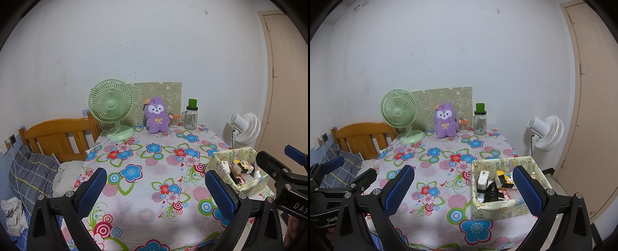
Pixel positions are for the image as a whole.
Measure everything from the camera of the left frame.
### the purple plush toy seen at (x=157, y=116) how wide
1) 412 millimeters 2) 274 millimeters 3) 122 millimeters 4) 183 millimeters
3)

